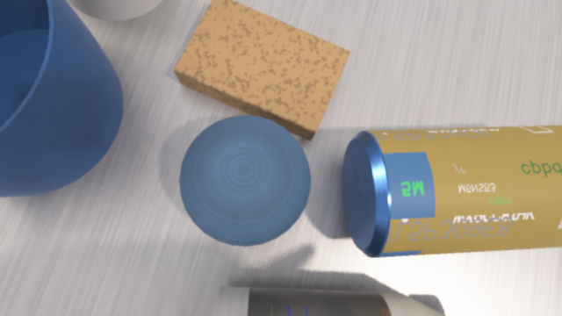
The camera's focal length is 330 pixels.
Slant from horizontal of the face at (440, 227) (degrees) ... 35
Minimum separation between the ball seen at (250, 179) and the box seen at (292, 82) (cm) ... 1.1
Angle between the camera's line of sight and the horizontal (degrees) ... 78
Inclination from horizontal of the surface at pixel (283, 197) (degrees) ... 37
